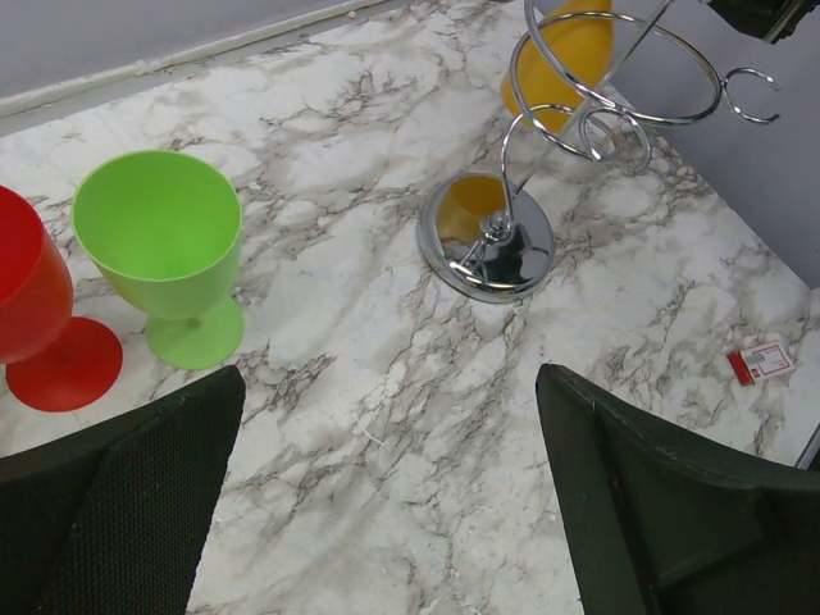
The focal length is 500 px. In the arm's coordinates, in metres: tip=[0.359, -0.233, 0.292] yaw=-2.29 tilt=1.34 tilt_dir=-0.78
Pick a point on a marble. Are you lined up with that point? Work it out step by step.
Marble: pixel (388, 490)
Spot straight below the gripper: (311, 490)
Offset right in the picture ≈ 0.062 m
Offset up in the picture ≈ 0.002 m
Picture right, in the arm's axes = (cos(yaw), sin(yaw)) = (cos(-2.29), sin(-2.29)) = (-0.659, -0.752)
Picture up, in the arm's axes = (-sin(yaw), cos(yaw)) = (0.752, -0.659)
Move = offset right * picture right + offset up * picture up = 0.062 * (-0.659, -0.752) + 0.002 * (0.752, -0.659) = (-0.039, -0.048) m
Goal = tip + move = (0.359, -0.233) + (-0.039, -0.048) = (0.320, -0.281) m
Distance to move = sqrt((-0.039)^2 + (-0.048)^2) = 0.062 m
Lined up (within 0.02 m)? 0.062 >= 0.02, so no
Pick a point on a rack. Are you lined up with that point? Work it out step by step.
Rack: pixel (491, 249)
Spot straight below the gripper: (311, 490)
Offset right in the picture ≈ 0.156 m
Offset up in the picture ≈ 0.229 m
Picture right, in the arm's axes = (cos(yaw), sin(yaw)) = (cos(-2.29), sin(-2.29)) = (-0.659, -0.752)
Picture up, in the arm's axes = (-sin(yaw), cos(yaw)) = (0.752, -0.659)
Move = offset right * picture right + offset up * picture up = 0.156 * (-0.659, -0.752) + 0.229 * (0.752, -0.659) = (0.069, -0.268) m
Goal = tip + move = (0.359, -0.233) + (0.069, -0.268) = (0.428, -0.501) m
Distance to move = sqrt(0.069^2 + (-0.268)^2) = 0.277 m
Lined up (within 0.02 m)? 0.277 >= 0.02, so no
